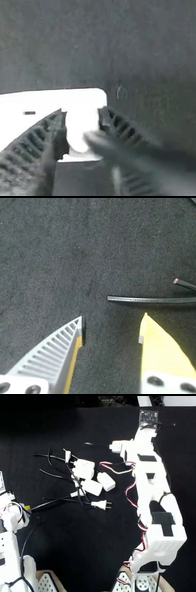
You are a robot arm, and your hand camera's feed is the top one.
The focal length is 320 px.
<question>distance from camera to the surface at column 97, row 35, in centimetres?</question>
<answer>approximately 20.8 centimetres</answer>
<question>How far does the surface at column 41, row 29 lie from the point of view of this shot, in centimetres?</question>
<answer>approximately 21.5 centimetres</answer>
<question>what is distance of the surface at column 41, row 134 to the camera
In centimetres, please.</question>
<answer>approximately 11.9 centimetres</answer>
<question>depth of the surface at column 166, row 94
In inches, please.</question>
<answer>approximately 7.6 inches</answer>
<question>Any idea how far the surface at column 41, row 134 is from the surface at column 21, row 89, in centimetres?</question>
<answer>approximately 9.2 centimetres</answer>
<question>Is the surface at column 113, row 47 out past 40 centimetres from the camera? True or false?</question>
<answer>false</answer>
